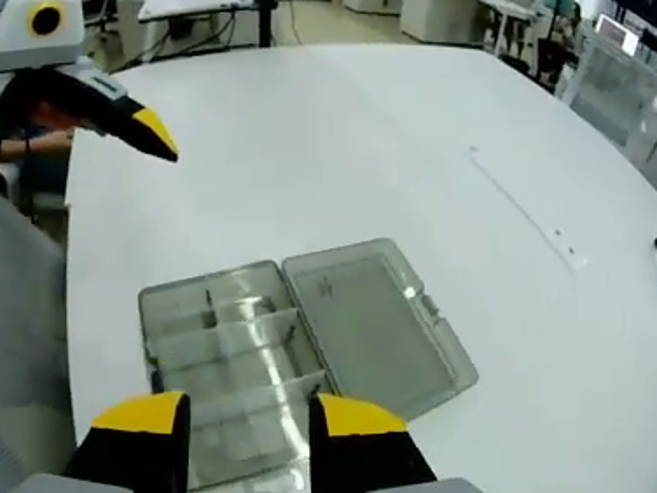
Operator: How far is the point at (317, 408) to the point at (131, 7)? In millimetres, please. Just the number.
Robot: 2786
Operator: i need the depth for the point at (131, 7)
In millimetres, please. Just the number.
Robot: 1895
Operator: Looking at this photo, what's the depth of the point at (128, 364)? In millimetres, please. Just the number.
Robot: 259
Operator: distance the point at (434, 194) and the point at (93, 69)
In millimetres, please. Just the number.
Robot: 407
